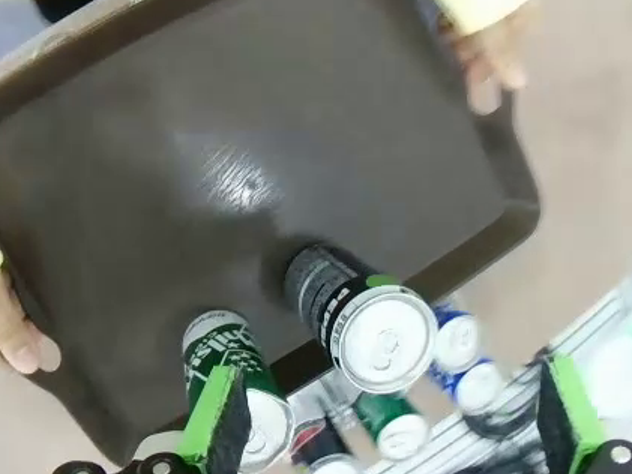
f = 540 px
What is the distance between the camera and the black can at pixel column 347, row 309? (Unit: cm) Use a full sentence.
Along the camera's viewing axis, the black can at pixel column 347, row 309 is 29.6 centimetres out.
What is the distance between the camera and the tray at pixel column 204, row 129? (Unit: cm) Use a full sentence.
Along the camera's viewing axis, the tray at pixel column 204, row 129 is 37.1 centimetres out.
What is the distance between the camera and the surface at column 84, row 209? (Unit: cm) Use a full sentence.
Along the camera's viewing axis, the surface at column 84, row 209 is 36.0 centimetres out.
What is the distance between the camera and the surface at column 391, row 180? (Unit: cm) Use a full sentence.
Along the camera's viewing axis, the surface at column 391, row 180 is 41.1 centimetres out.
What is the distance between the camera and the surface at column 225, row 122? (Unit: cm) Use a full sentence.
Along the camera's viewing axis, the surface at column 225, row 122 is 37.4 centimetres out.
What is the distance between the camera and the surface at column 21, row 320? (Unit: cm) Use a full sentence.
Along the camera's viewing axis, the surface at column 21, row 320 is 30.6 centimetres out.
what is distance between the tray at pixel column 204, row 129 and the surface at column 41, row 101
(Unit: cm) Use a full sentence.
Measured in 3D, the distance from the tray at pixel column 204, row 129 to the surface at column 41, row 101 is 12.0 centimetres.
